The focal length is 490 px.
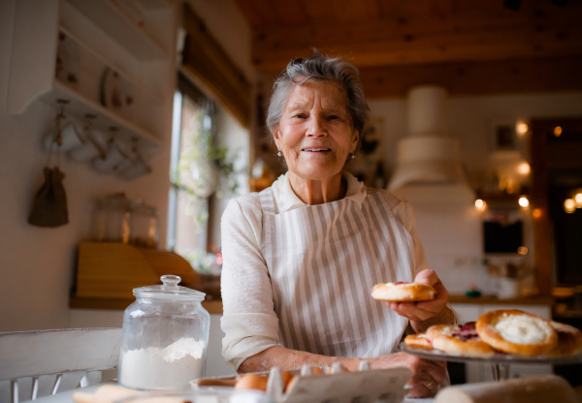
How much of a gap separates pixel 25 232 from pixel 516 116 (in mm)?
4456

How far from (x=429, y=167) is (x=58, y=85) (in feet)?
10.7

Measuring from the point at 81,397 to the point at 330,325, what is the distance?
574 millimetres

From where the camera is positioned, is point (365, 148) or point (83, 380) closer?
point (83, 380)

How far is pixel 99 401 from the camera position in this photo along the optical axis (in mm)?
708

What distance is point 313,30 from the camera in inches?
170

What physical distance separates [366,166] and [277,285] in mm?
3932

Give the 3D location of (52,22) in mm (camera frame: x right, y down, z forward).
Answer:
(-774, -581, 1589)

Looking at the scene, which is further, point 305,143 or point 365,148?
point 365,148

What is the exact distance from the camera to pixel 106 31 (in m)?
2.19

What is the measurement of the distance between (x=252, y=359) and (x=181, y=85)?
9.04 ft

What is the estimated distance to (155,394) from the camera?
52 centimetres

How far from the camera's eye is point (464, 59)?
448cm

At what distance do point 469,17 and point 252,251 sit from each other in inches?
148

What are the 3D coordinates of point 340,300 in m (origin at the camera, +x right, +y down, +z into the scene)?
(0.12, 0.23, 1.15)

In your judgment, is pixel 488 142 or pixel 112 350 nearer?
pixel 112 350

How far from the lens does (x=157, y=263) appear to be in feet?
6.79

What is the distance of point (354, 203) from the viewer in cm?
127

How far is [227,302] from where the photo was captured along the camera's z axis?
1.06 m

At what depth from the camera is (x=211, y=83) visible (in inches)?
130

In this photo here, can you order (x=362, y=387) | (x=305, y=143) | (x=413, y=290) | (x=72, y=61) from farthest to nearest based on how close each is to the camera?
(x=72, y=61), (x=305, y=143), (x=413, y=290), (x=362, y=387)

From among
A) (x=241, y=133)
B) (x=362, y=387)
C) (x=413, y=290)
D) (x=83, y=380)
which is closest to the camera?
(x=362, y=387)

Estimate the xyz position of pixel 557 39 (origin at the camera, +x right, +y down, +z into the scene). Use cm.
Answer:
(219, -133, 402)
